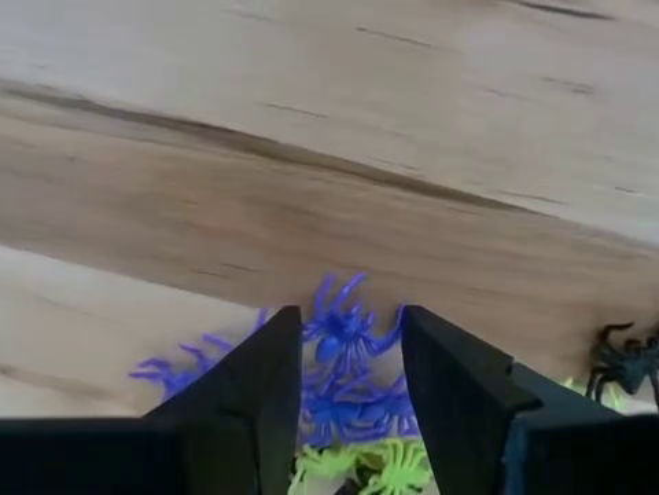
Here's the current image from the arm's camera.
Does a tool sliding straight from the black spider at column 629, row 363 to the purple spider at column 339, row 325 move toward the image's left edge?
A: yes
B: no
A
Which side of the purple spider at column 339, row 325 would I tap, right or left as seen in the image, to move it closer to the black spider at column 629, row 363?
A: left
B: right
A
